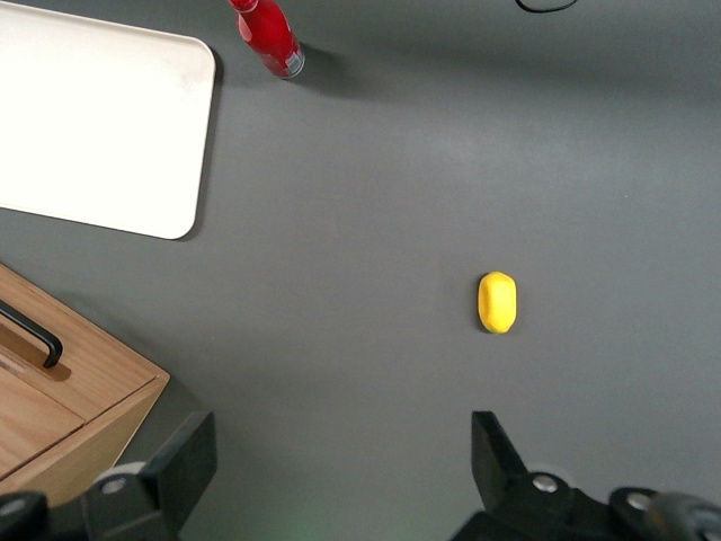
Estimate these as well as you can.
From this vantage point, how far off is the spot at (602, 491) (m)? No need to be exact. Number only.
0.63

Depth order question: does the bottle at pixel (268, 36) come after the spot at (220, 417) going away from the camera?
no

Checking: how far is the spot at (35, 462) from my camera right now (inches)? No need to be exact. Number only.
14

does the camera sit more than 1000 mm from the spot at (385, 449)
no

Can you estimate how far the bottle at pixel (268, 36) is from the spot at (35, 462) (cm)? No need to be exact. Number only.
45

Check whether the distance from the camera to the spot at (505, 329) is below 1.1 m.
yes

